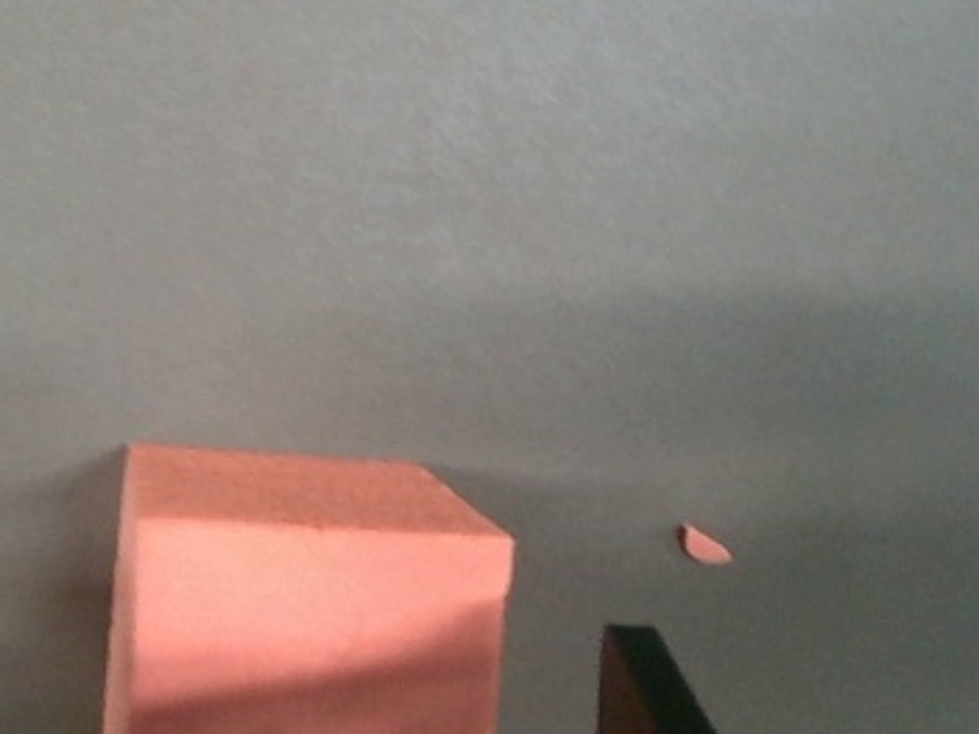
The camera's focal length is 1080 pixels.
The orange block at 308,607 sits 2.4 centimeters from the gripper's fingertips.
